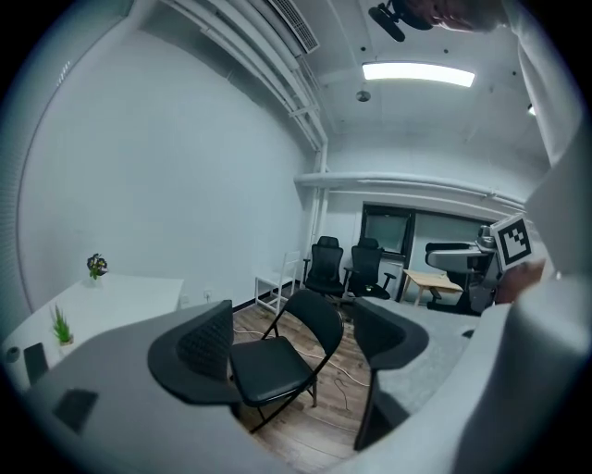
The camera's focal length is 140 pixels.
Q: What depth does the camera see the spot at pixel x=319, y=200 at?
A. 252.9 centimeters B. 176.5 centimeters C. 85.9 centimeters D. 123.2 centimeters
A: A
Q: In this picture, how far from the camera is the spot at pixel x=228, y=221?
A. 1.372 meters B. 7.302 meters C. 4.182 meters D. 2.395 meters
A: A
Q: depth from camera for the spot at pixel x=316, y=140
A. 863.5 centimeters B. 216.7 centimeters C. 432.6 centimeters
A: B
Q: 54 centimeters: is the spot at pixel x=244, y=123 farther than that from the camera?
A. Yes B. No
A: A
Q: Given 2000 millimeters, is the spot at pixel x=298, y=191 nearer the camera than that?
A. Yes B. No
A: B
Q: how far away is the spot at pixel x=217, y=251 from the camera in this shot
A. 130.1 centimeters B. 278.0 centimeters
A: A
